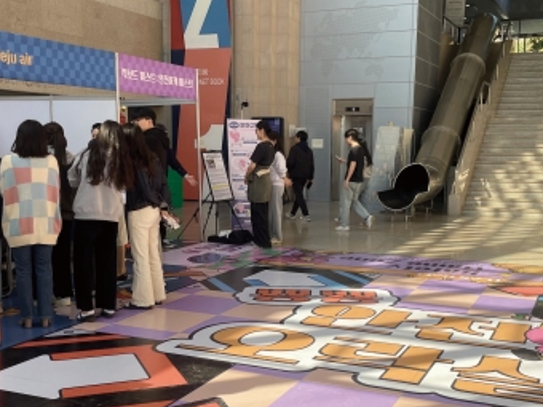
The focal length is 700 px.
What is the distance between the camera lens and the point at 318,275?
755cm

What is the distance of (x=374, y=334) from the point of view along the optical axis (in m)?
5.28

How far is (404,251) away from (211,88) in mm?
7986

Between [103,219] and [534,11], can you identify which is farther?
[534,11]

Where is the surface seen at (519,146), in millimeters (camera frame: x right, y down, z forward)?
(5368, -1223, 15418)

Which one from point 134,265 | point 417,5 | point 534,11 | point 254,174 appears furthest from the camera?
point 534,11

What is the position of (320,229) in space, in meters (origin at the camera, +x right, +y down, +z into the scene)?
(0.79, 0.42, 11.38)

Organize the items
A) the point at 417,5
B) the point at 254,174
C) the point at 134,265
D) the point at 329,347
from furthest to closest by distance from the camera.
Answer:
the point at 417,5, the point at 254,174, the point at 134,265, the point at 329,347

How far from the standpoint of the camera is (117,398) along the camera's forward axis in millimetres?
3900

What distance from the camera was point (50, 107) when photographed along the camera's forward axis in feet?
23.8

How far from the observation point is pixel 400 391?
13.2ft

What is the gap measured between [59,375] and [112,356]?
0.47m

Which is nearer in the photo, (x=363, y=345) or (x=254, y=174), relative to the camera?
(x=363, y=345)

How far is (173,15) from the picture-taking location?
53.3 ft

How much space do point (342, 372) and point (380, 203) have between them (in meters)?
9.26

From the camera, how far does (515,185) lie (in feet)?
47.0

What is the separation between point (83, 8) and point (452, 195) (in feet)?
26.2

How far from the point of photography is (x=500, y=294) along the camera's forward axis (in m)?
6.72

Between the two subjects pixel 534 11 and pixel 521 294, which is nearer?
pixel 521 294

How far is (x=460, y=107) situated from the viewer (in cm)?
1570

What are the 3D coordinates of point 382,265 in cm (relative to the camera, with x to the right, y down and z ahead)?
(130, 73, 819)

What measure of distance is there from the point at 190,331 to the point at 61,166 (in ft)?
6.28

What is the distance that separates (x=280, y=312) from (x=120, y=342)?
1509 millimetres
